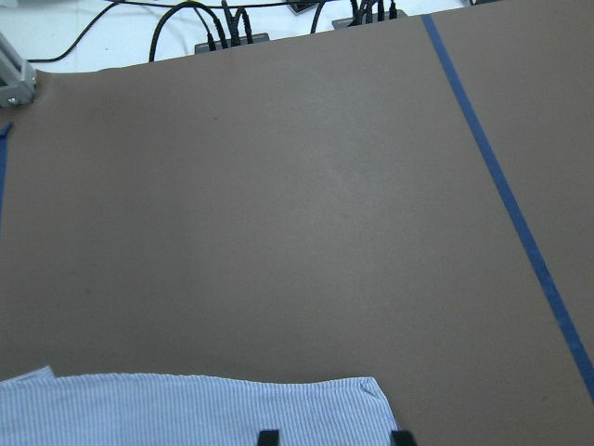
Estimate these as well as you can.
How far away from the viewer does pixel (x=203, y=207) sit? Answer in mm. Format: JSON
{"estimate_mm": 339}
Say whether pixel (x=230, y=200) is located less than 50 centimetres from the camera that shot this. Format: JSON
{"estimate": true}
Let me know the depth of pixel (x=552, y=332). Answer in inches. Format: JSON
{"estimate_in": 11.4}
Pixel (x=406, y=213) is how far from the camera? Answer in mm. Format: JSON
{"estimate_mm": 331}
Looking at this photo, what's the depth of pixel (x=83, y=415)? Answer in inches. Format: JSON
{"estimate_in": 10.8}
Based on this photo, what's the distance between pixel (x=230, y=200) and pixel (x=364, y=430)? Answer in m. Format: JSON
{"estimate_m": 0.190}
